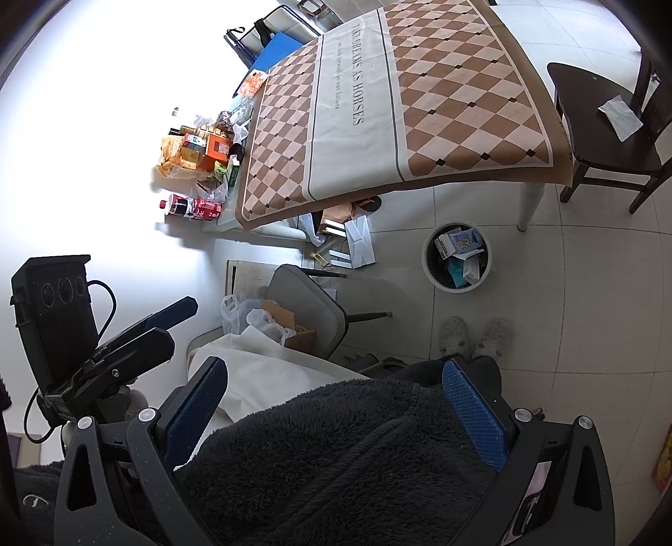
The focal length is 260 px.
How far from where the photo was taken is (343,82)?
1.778 ft

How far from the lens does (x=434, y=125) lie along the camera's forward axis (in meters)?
0.407

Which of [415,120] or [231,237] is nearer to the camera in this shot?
[415,120]

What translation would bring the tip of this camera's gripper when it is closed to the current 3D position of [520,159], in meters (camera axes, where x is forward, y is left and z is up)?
(0.192, -0.318, 0.250)

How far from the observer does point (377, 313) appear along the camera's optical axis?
1.177 metres

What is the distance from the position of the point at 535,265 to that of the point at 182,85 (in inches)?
70.25

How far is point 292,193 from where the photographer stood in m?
0.623

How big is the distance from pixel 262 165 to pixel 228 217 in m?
0.218

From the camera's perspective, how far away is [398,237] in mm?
1284

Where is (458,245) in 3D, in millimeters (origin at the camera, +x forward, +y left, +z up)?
(809, -420, 131)

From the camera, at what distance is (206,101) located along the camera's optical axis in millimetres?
902

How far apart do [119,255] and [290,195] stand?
698mm

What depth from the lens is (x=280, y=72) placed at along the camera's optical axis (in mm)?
723

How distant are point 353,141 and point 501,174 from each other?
1.060ft

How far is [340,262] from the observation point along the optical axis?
1348 mm

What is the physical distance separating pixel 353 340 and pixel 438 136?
116.5 cm

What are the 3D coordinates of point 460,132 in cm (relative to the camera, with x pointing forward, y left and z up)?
(37.8, -23.2, 27.9)

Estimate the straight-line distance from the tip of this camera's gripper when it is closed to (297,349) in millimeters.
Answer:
774

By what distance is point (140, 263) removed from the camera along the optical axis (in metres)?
0.780

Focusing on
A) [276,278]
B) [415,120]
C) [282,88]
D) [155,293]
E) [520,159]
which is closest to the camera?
[520,159]

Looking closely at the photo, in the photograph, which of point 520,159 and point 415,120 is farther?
point 415,120

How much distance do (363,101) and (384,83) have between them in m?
0.069

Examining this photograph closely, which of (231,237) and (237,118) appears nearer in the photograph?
(237,118)

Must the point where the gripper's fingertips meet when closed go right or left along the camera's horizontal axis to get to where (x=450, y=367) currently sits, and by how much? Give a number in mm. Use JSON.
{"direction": "right", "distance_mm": 54}

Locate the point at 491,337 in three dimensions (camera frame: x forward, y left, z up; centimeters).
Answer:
(92.8, -65.7, -22.5)

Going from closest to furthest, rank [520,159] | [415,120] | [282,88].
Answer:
1. [520,159]
2. [415,120]
3. [282,88]

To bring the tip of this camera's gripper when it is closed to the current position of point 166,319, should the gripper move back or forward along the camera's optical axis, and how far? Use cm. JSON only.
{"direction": "forward", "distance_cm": 6.2}
